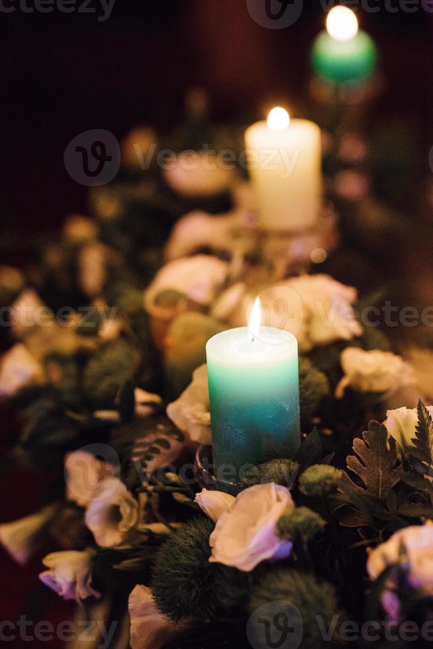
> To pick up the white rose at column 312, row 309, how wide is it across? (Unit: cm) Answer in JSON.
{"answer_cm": 9.3}
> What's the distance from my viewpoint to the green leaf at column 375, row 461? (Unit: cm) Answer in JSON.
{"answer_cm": 72.3}
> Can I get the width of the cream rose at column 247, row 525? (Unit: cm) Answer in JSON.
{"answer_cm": 6.8}
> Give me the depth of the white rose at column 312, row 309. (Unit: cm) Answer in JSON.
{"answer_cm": 92.9}
